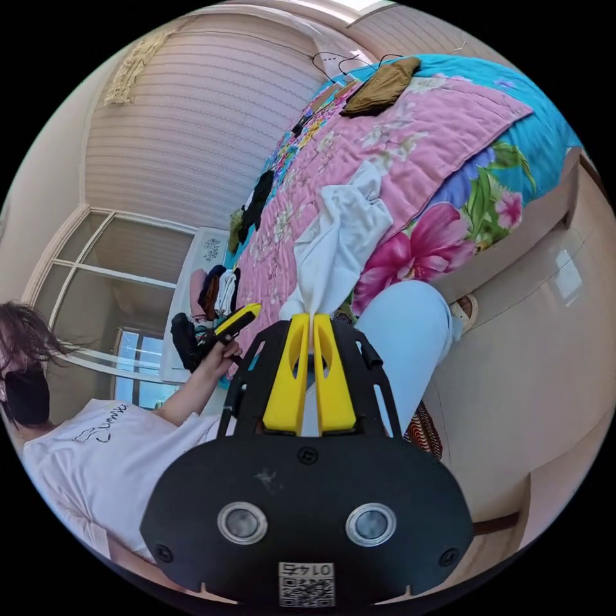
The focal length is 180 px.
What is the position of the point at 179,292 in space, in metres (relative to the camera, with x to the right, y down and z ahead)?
(-1.216, -0.205, 1.430)

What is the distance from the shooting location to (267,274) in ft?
2.197

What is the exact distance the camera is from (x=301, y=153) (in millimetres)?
647

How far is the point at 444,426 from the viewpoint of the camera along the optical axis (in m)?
0.482

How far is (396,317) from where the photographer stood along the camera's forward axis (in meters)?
0.219

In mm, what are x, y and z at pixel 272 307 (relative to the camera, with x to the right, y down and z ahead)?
(-117, -24, 554)

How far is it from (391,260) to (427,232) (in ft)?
0.237

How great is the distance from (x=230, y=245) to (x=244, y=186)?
2.571ft

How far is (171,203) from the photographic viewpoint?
4.836 ft

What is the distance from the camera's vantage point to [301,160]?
593mm

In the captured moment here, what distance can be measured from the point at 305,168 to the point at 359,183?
44.4 cm

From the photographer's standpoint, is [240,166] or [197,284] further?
[240,166]

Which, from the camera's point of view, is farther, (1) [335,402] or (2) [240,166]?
(2) [240,166]

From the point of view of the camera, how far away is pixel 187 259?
1606 millimetres

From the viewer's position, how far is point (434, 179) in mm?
173

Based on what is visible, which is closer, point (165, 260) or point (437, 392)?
point (437, 392)

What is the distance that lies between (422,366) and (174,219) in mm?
2653

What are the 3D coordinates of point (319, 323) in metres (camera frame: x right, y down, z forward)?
(0.006, 0.005, 0.108)

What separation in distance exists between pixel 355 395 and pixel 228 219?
2.440m

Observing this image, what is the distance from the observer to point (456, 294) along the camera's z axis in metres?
0.410

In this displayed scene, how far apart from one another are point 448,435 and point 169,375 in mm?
1773

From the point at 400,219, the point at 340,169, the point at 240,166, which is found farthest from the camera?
the point at 240,166

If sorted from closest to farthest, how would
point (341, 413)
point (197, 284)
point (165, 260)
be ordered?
point (341, 413) → point (197, 284) → point (165, 260)
